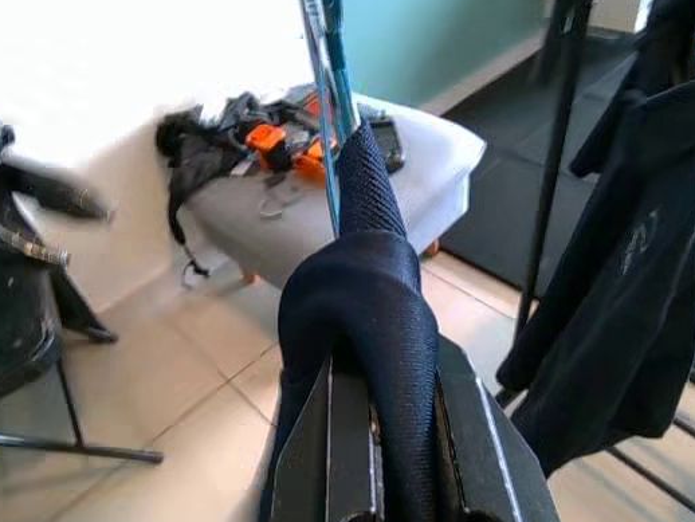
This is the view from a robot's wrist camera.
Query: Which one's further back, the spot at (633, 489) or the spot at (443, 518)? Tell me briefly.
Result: Looks like the spot at (633, 489).
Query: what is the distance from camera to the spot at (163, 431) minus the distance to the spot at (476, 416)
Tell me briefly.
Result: Depth difference is 104.3 cm.
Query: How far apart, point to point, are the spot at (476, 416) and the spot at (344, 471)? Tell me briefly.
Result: Close to 2.1 cm.
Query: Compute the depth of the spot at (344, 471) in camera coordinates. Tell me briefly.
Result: Close to 6.5 cm.
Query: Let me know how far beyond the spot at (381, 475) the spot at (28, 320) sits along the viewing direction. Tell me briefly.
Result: Estimated 81.7 cm.
